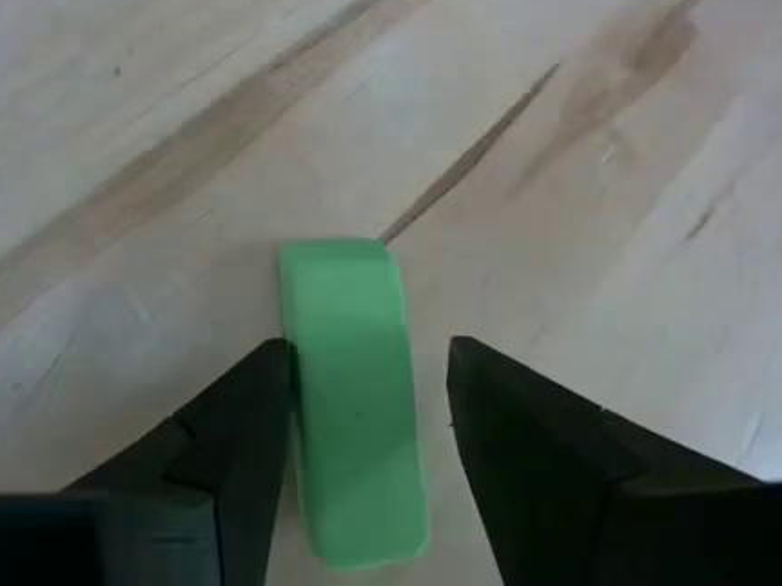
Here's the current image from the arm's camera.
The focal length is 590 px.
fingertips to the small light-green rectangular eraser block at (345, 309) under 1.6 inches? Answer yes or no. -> Yes
